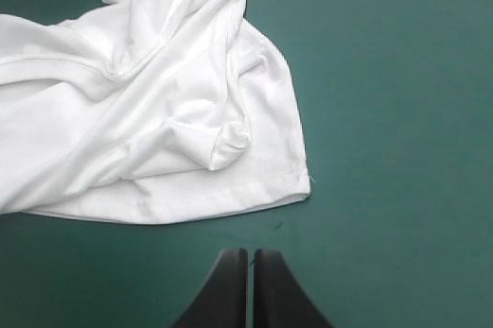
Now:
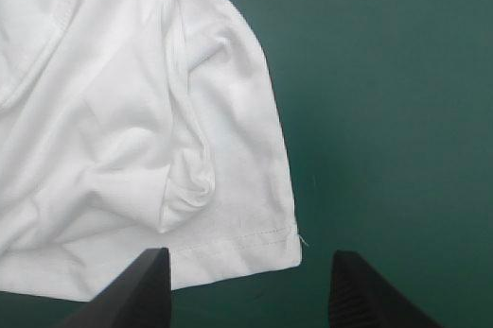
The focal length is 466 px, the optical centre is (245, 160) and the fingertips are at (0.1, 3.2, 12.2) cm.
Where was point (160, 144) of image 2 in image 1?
[216, 111]
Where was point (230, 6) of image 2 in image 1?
[268, 40]
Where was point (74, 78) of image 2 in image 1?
[168, 68]
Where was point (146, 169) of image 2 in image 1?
[205, 126]
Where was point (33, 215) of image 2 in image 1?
[122, 155]
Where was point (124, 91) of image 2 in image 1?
[199, 75]
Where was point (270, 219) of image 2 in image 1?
[288, 165]
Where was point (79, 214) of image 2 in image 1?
[156, 152]
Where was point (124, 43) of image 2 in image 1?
[203, 50]
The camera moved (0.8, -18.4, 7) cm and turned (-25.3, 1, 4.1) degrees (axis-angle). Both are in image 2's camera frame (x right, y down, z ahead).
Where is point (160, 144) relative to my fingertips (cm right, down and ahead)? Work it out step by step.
Same point in image 1: (216, 111)
Lens distortion: small
Corrected for the turn = (216, 111) rotated by (25.3, -1, -4.1) degrees = (190, -120)
Disparity in y = -120 - 144 = -264 px
Pixels from centre = -120 - 160 = -280 px
Depth = (focal length × move down - pixels from centre × move ahead) / disparity = (466 × (-18.4) - (-280) × 7) / (-264) = (-8574.4 - (-1960)) / (-264) = -6614.4 / (-264) = 25.1 cm
Right of the camera = (x - centre x) × depth / focal length = (160 - 245) × 25.1 / 466 = -4.6 cm
Down from the camera = (y - centre y) × depth / focal length = (144 - 160) × 25.1 / 466 = -0.9 cm
Offset = (right, down, depth) - fingertips = (-4.6, -0.9, 25.1) - (0.1, 3.2, 12.2) = (-4.7, -4.1, 12.9) cm
If I closed now, would that point be between the fingertips? no
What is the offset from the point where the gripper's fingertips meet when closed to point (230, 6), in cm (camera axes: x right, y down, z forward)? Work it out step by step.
Same point in image 1: (268, 40)
Lens distortion: small
Corrected for the turn = (268, 40) rotated by (25.3, -1, -4.1) degrees = (245, -229)
Disparity in y = -229 - 6 = -235 px
Pixels from centre = -229 - 160 = -389 px
Depth = (focal length × move down - pixels from centre × move ahead) / disparity = (466 × (-18.4) - (-389) × 7) / (-235) = (-8574.4 - (-2723)) / (-235) = -5851.4 / (-235) = 24.9 cm
Right of the camera = (x - centre x) × depth / focal length = (230 - 245) × 24.9 / 466 = -0.8 cm
Down from the camera = (y - centre y) × depth / focal length = (6 - 160) × 24.9 / 466 = -8.2 cm
Offset = (right, down, depth) - fingertips = (-0.8, -8.2, 24.9) - (0.1, 3.2, 12.2) = (-0.9, -11.4, 12.7) cm
If I closed now, would that point be between the fingertips? no
